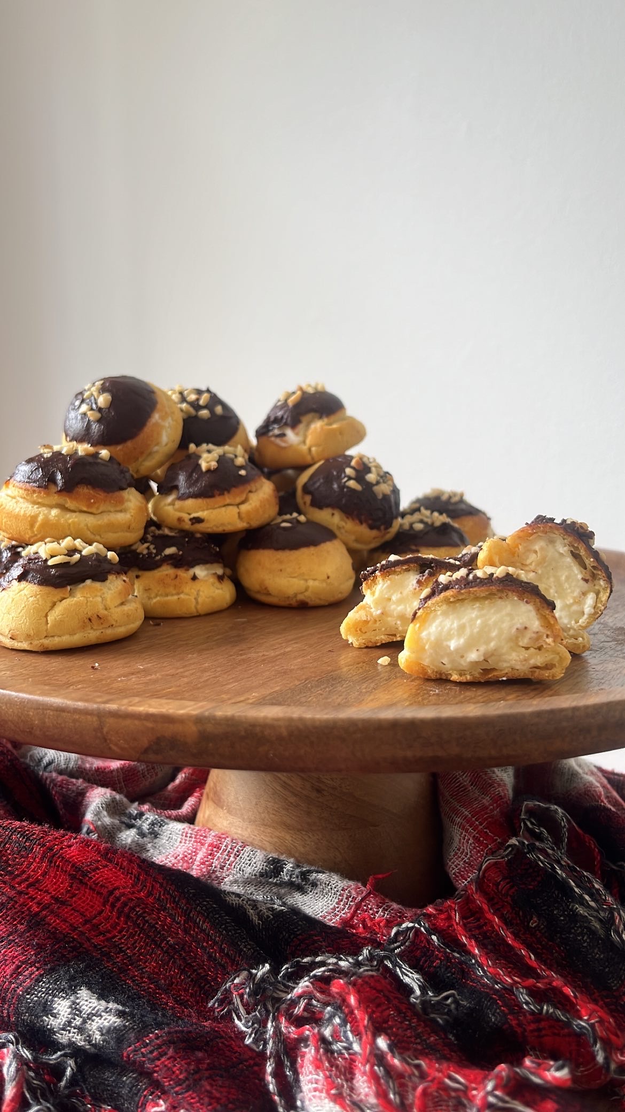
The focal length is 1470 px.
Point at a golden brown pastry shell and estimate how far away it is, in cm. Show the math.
Location: (486, 672)
Edges: (406, 636), (562, 638)
Size in pixels = sqrt((562 - 406)^2 + (638 - 636)^2) = 156 px
True size ≈ 5.7 cm
Distance from the camera = focal length * true size / size in pixels = 1470 * 5.7 / 156 = 53.7 cm
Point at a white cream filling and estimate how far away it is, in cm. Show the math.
Location: (482, 635)
Edges: (411, 648), (546, 632)
Size in pixels = sqrt((546 - 411)^2 + (648 - 632)^2) = 136 px
True size ≈ 5.0 cm
Distance from the camera = focal length * true size / size in pixels = 1470 * 5.0 / 136 = 54.0 cm
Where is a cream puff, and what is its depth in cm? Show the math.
Location: (484, 630)
Edges: (408, 627), (560, 632)
Size in pixels = sqrt((560 - 408)^2 + (632 - 627)^2) = 152 px
True size ≈ 5.6 cm
Distance from the camera = focal length * true size / size in pixels = 1470 * 5.6 / 152 = 54.2 cm
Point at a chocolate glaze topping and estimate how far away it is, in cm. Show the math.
Location: (482, 584)
Edges: (430, 587), (555, 604)
Size in pixels = sqrt((555 - 430)^2 + (604 - 587)^2) = 126 px
True size ≈ 4.6 cm
Distance from the camera = focal length * true size / size in pixels = 1470 * 4.6 / 126 = 53.7 cm
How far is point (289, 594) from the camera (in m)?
0.675
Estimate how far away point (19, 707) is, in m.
0.526
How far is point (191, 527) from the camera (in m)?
0.673
